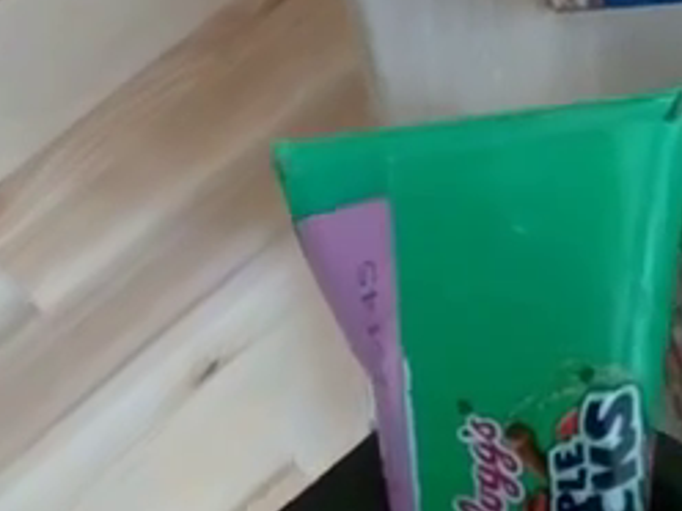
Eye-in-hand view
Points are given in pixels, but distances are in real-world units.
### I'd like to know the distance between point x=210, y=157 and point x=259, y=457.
12.4 centimeters

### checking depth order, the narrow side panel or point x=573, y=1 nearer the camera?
the narrow side panel

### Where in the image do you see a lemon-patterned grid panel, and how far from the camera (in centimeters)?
no lemon-patterned grid panel in this image

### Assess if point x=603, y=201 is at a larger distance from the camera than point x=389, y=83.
no

